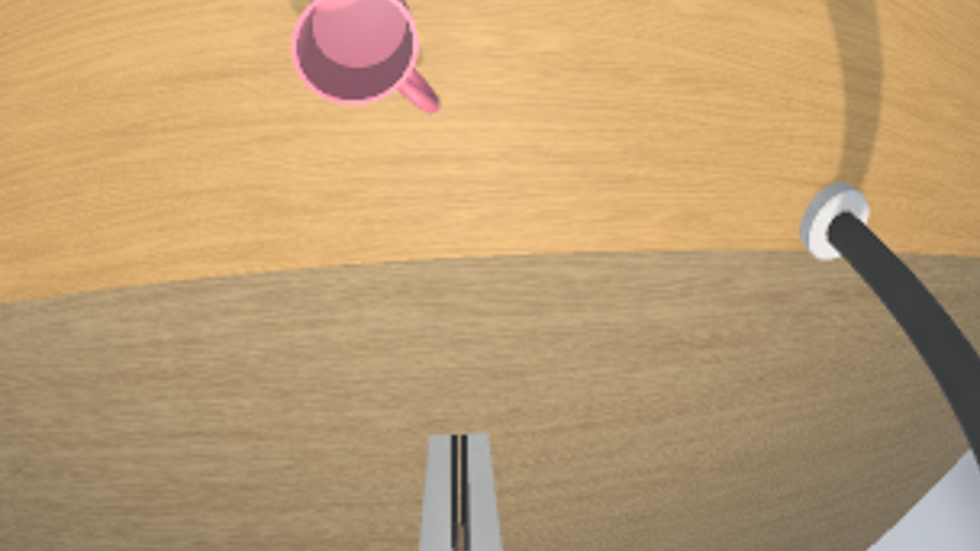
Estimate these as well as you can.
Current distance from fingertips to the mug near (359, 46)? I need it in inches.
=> 11.9 in
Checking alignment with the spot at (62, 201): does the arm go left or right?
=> left
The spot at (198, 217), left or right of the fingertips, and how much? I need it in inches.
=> 8.3 in to the left
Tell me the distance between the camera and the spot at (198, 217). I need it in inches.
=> 15.7 in
